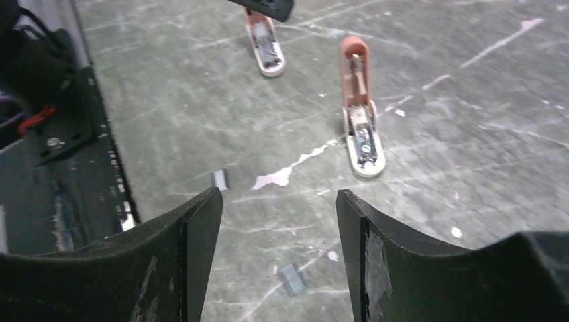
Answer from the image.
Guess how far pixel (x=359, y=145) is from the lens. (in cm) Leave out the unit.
24.7
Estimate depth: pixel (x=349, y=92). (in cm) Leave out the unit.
24.3
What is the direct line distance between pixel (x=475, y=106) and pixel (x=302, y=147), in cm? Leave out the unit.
15.8
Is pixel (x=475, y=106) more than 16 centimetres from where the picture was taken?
Yes.
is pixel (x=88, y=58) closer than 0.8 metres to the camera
Yes.
